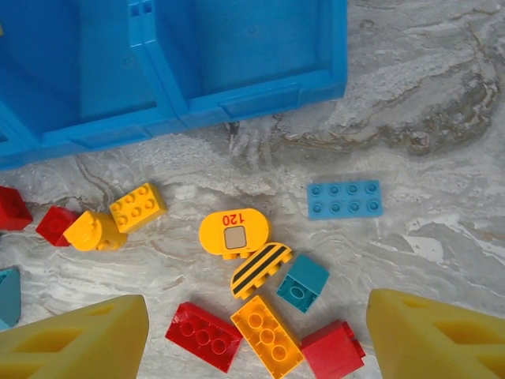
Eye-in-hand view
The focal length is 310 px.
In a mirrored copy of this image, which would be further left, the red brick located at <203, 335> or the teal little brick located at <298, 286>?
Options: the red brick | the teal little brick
the teal little brick
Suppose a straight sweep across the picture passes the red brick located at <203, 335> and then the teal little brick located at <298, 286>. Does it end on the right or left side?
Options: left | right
right
